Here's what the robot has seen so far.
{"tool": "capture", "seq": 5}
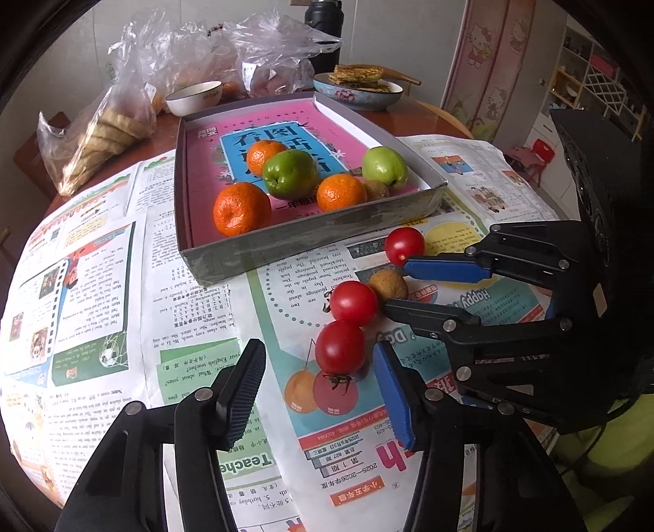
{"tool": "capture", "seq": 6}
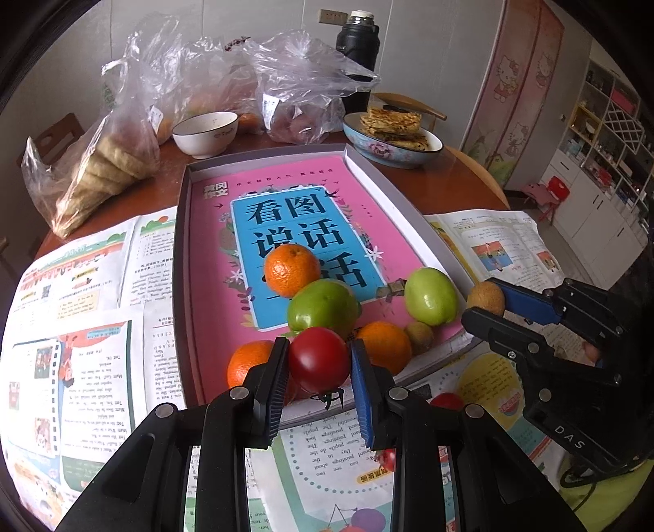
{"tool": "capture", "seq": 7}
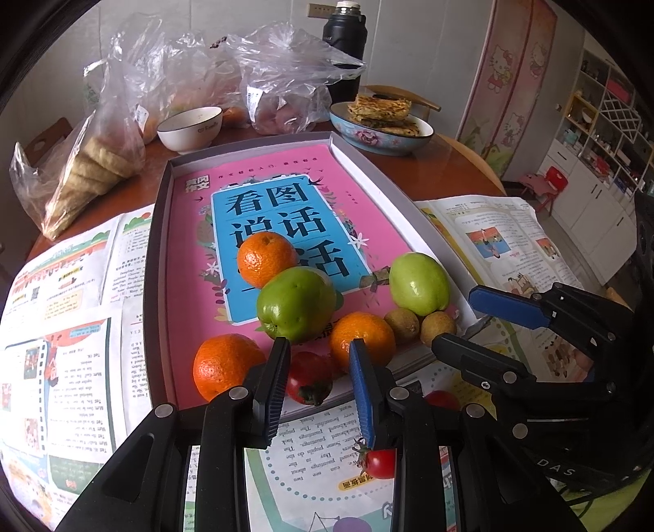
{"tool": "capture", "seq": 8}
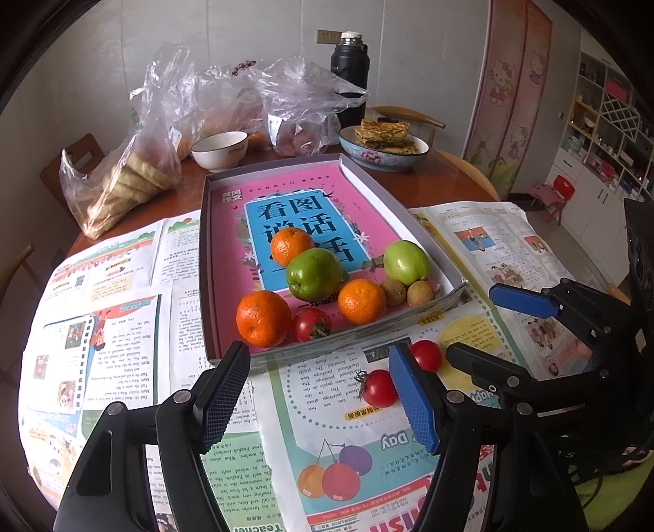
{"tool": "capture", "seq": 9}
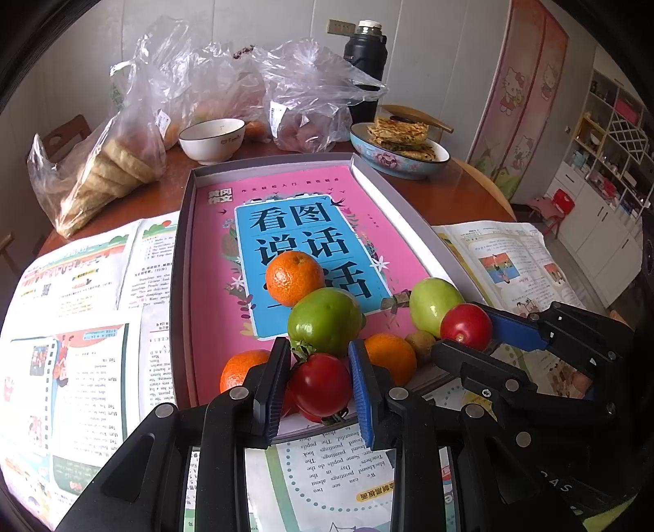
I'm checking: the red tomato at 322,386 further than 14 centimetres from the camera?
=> No.
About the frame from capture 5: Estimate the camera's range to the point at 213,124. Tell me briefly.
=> Somewhere near 31.0 centimetres.
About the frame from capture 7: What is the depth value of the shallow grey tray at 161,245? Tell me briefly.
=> Approximately 19.0 centimetres.
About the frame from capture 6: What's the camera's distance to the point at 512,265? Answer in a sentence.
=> The depth is 26.9 centimetres.
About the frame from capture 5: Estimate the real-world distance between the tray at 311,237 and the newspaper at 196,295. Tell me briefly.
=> Just about 9.3 centimetres.
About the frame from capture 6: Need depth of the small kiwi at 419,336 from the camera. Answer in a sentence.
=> The small kiwi at 419,336 sits about 16.5 centimetres away.
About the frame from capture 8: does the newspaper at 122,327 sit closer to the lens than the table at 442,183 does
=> Yes.
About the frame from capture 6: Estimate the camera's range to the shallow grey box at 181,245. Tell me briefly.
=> 20.0 centimetres, roughly.
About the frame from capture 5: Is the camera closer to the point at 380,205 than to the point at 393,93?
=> Yes.
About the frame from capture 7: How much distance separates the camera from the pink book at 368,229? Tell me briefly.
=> Looks like 23.1 centimetres.
